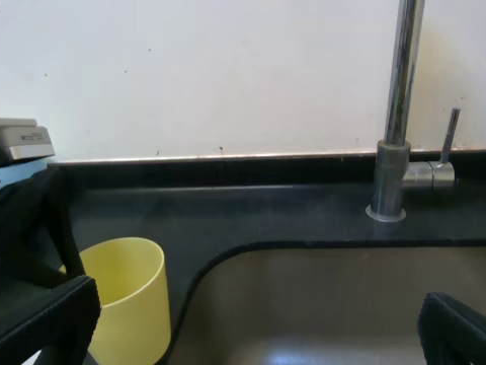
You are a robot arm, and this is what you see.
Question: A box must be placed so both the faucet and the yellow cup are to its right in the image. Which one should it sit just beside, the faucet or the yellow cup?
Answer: the yellow cup

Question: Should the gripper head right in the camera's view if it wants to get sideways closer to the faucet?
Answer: yes

